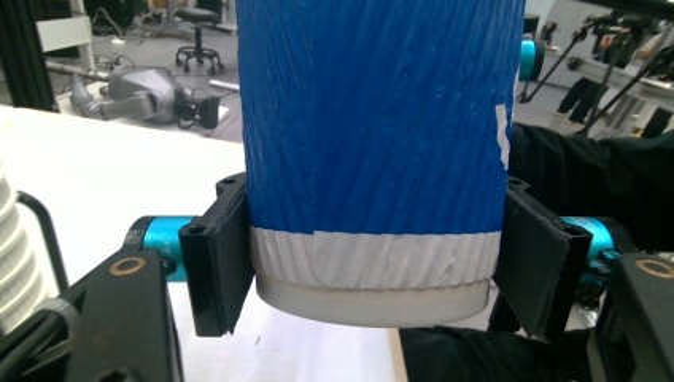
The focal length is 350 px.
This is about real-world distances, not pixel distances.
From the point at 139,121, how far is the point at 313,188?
2076 millimetres

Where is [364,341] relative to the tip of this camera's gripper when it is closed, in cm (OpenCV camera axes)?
(1.4, 12.3, 18.4)

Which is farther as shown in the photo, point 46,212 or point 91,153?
point 91,153

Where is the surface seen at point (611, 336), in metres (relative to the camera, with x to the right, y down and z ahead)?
(0.054, 0.029, 0.067)

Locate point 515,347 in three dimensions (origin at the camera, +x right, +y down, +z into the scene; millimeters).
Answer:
(217, 191, 416)

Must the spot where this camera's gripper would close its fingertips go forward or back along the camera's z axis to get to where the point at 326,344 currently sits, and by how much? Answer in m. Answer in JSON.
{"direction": "forward", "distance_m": 0.174}

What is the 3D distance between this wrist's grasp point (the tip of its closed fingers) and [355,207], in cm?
4.5

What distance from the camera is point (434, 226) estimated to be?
0.07 metres

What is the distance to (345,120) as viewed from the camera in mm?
64

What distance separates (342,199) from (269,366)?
0.24 metres

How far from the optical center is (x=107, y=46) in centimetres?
287.2

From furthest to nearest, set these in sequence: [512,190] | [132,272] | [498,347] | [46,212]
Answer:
[498,347]
[46,212]
[512,190]
[132,272]

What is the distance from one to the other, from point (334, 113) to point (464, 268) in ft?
0.14

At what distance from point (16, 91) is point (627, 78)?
2293 millimetres

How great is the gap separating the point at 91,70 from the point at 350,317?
9.652 ft

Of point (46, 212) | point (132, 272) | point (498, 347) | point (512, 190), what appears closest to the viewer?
point (132, 272)

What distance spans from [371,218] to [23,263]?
0.19 m

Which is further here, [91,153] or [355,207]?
[91,153]

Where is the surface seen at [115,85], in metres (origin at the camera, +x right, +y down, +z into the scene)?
(-1.188, -0.564, 1.833)

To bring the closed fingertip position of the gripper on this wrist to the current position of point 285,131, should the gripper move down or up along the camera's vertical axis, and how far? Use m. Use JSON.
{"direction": "up", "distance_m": 0.019}

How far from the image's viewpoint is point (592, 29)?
1.65 metres

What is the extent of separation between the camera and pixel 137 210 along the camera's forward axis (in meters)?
0.38

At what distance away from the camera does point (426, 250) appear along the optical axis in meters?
0.07

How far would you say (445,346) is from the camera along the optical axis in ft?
1.38

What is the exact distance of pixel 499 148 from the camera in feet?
0.23

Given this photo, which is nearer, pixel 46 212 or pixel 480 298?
pixel 480 298

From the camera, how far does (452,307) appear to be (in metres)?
0.07
